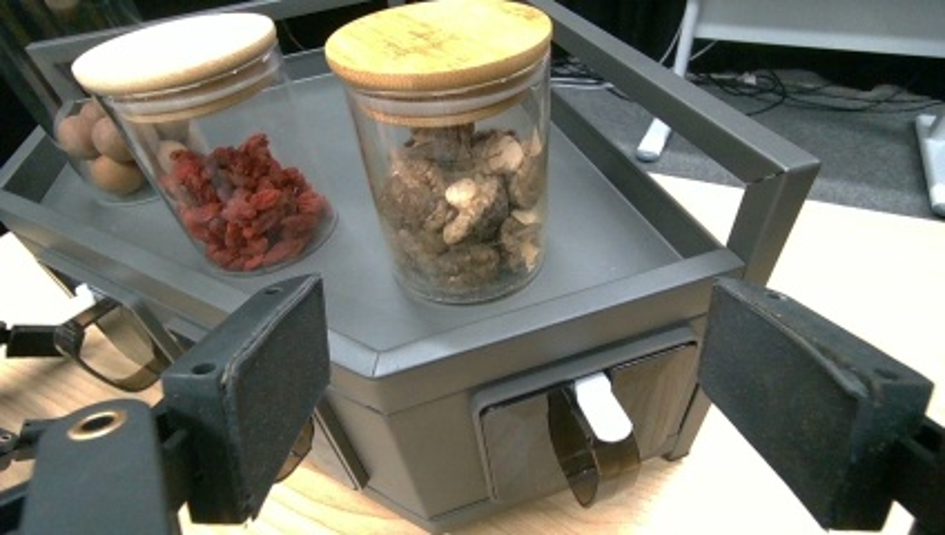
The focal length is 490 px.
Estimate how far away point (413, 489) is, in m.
0.19
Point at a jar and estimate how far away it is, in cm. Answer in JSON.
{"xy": [437, 63], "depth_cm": 12.4}
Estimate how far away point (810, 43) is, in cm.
143.9
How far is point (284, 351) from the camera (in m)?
0.08
